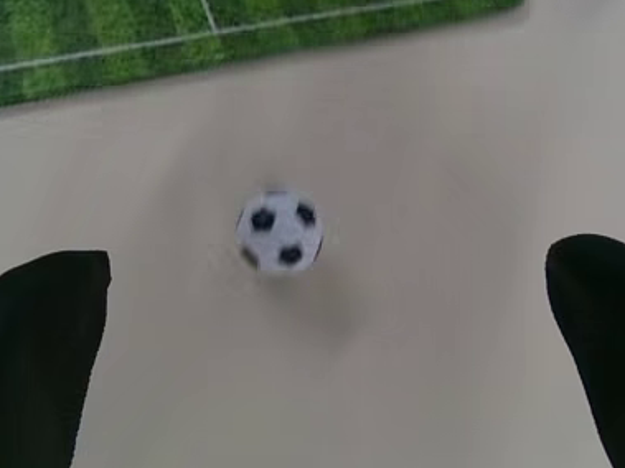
How much deeper does the spot at pixel (108,15) sit in the image than the spot at pixel (256,262)? 3.5 cm
How much deeper does the spot at pixel (432,58) sit in the image than the spot at pixel (348,196)? 3.0 cm
How much deeper does the spot at pixel (291,96) sit in the image than the spot at pixel (348,325)? 3.4 cm
